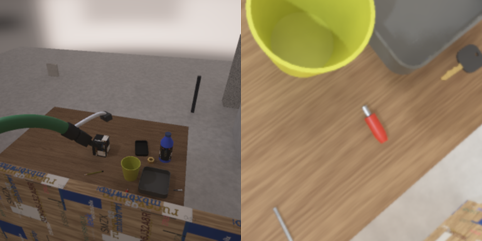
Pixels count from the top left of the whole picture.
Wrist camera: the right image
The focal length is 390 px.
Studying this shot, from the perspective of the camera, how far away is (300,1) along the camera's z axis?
33.6cm

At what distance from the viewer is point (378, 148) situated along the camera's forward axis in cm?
36.5

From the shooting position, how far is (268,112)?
0.344m

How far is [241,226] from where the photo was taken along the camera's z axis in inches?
13.08

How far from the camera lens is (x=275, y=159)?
0.343 metres

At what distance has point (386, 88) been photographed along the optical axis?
14.63 inches

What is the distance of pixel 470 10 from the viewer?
1.298 ft
